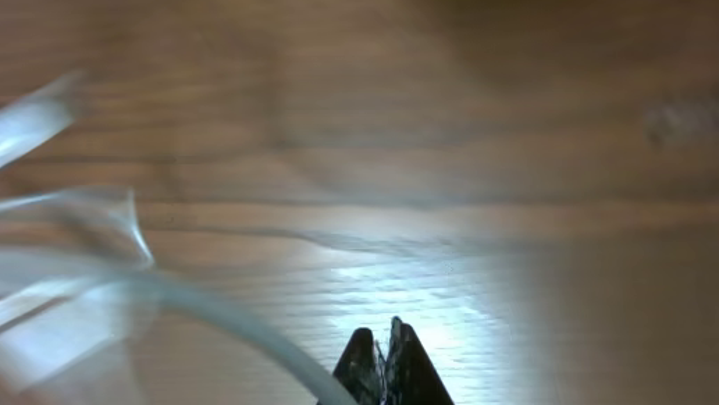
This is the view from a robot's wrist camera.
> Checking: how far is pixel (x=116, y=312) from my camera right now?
Its depth is about 23.4 centimetres.
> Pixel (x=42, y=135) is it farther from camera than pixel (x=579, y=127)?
yes
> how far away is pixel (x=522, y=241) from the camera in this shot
18.2 centimetres, roughly.
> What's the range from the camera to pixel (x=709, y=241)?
Its depth is about 16.8 centimetres.
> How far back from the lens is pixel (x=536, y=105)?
It's about 16.6 centimetres away.
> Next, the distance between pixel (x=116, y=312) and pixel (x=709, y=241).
Looks like 27.2 centimetres.
